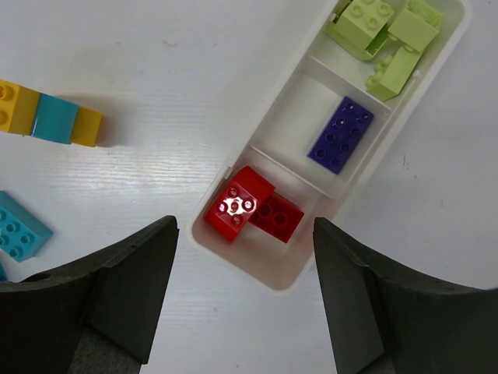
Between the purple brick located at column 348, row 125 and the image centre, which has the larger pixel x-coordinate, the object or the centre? the object
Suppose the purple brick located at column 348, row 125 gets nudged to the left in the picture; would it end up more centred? yes
